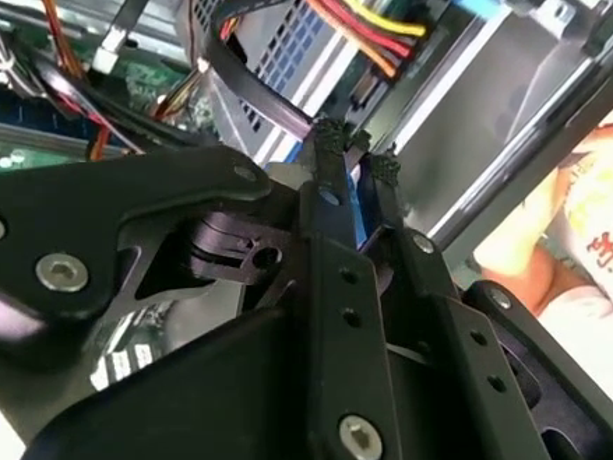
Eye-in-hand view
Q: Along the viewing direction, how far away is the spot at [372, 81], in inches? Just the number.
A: 7.2
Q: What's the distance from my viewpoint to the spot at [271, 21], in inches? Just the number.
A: 8.4
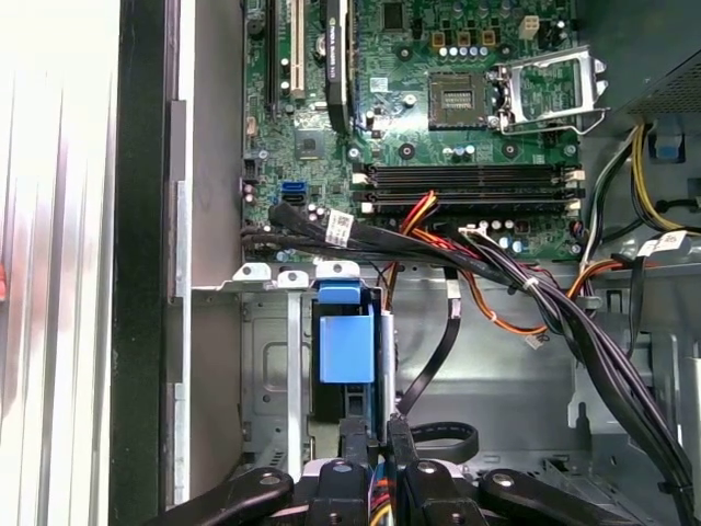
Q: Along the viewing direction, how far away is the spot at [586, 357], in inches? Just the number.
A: 8.5
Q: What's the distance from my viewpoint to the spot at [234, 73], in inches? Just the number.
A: 11.9
